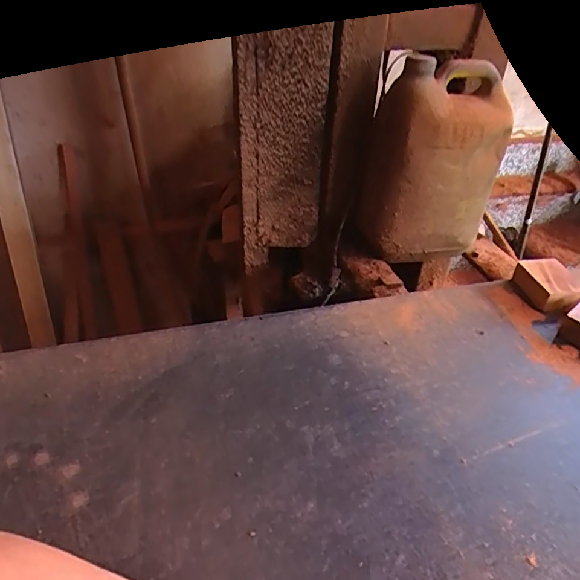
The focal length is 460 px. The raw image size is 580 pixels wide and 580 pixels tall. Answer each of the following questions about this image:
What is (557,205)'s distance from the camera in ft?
5.60

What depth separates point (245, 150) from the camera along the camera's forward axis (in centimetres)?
68.0

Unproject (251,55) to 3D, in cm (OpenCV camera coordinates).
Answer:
(-5.2, -31.1, 60.9)

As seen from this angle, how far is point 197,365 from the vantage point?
1.542ft

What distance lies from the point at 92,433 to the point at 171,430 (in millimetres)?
67

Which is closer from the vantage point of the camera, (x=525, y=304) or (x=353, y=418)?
(x=353, y=418)

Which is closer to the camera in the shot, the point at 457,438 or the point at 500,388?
the point at 457,438

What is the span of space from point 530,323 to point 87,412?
0.49 m

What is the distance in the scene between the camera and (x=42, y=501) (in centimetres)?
35.2

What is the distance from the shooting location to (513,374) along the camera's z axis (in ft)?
1.57

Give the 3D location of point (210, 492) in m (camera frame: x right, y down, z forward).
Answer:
(-0.063, 0.161, 0.365)

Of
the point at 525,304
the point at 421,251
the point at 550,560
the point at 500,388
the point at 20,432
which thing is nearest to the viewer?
the point at 550,560

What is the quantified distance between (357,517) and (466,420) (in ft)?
0.48

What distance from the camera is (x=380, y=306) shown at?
1.855ft

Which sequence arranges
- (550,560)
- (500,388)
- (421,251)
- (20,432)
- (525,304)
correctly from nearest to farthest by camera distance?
(550,560), (20,432), (500,388), (525,304), (421,251)

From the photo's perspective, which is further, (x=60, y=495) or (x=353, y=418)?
(x=353, y=418)

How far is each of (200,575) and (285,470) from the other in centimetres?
9.9

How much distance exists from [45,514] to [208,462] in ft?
0.41

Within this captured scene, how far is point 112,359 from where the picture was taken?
0.47 metres

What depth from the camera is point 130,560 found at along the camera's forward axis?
0.32m

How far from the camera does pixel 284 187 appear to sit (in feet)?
2.36

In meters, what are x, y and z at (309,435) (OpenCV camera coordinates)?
(0.018, 0.130, 0.412)

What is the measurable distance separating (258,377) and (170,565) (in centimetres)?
18.2
